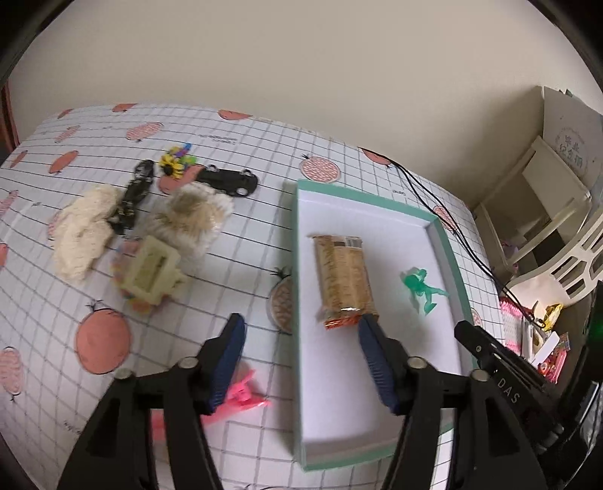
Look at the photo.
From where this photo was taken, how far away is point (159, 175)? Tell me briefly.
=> Point (159, 175) appears at a camera distance of 24.8 centimetres.
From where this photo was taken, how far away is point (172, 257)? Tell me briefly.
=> Point (172, 257) appears at a camera distance of 17.2 centimetres.
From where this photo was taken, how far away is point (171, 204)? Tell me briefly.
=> Point (171, 204) appears at a camera distance of 19.5 centimetres.
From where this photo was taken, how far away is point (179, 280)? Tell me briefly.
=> Point (179, 280) appears at a camera distance of 17.7 centimetres.
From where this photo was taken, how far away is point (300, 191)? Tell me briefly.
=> Point (300, 191) appears at a camera distance of 26.8 centimetres.
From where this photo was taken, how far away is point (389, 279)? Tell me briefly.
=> Point (389, 279) appears at a camera distance of 25.7 centimetres.
